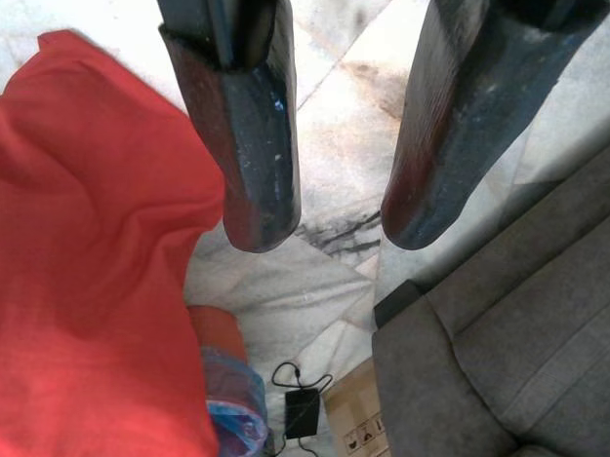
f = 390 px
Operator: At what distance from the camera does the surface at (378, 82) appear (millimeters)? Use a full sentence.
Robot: The distance from the camera to the surface at (378, 82) is 645 millimetres.
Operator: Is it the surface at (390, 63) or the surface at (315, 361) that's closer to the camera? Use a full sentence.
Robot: For the surface at (390, 63) versus the surface at (315, 361), closer to the camera is the surface at (390, 63).
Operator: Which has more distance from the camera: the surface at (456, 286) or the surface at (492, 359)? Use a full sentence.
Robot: Measured from the camera, the farther of the surface at (492, 359) and the surface at (456, 286) is the surface at (456, 286).
